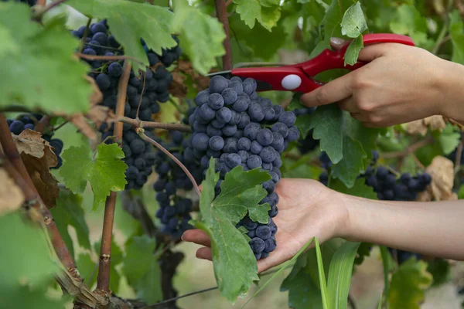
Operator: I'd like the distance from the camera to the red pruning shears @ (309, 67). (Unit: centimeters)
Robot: It's 59.2 cm away.
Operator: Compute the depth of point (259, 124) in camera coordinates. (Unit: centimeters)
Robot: It's 54.7 cm away.
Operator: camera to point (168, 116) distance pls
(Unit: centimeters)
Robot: Its depth is about 75.5 cm.
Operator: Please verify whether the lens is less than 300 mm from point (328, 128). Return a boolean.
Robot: False
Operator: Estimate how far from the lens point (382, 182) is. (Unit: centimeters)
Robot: Roughly 76.5 cm.
